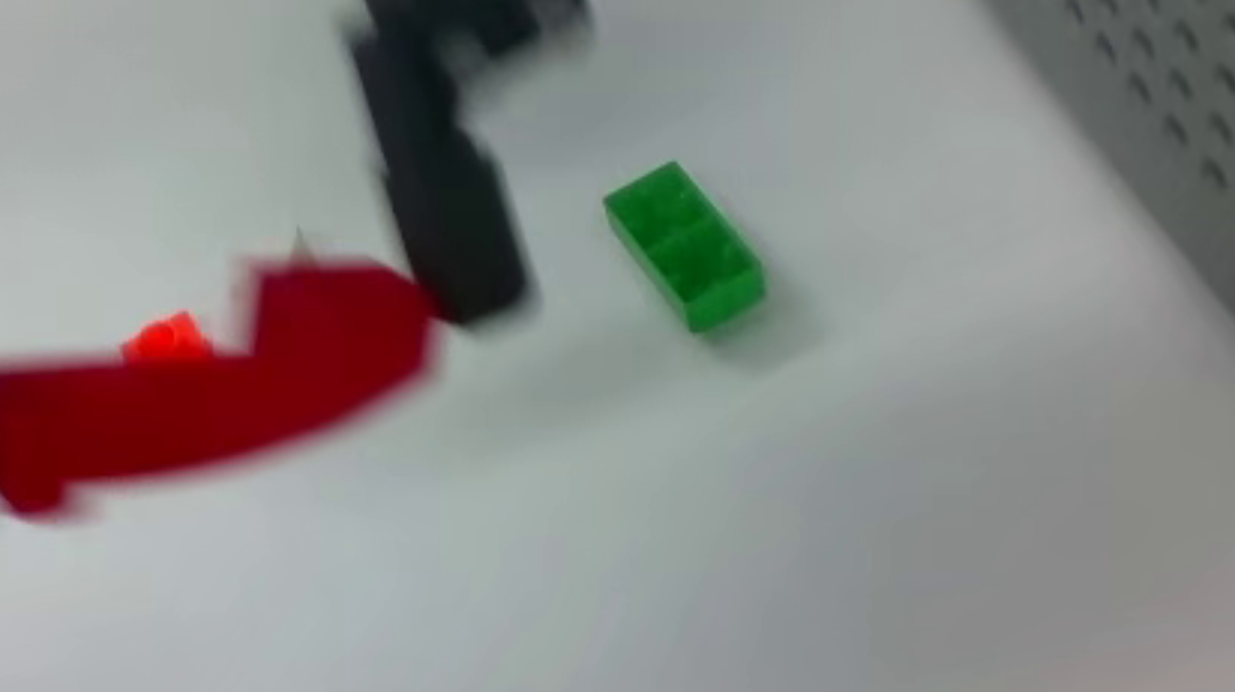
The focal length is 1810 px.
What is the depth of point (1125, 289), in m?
0.308
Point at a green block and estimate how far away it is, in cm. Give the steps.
Position in the image: (681, 241)
Edges: (637, 181), (740, 314)
Size in pixels = √((740 − 637)² + (314 − 181)²) = 168 px
Actual size ≈ 3.2 cm
Depth = focal length × actual size ÷ size in pixels = 1810 × 3.2 ÷ 168 = 34.5 cm
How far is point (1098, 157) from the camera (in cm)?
32.3
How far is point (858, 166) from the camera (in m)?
0.340
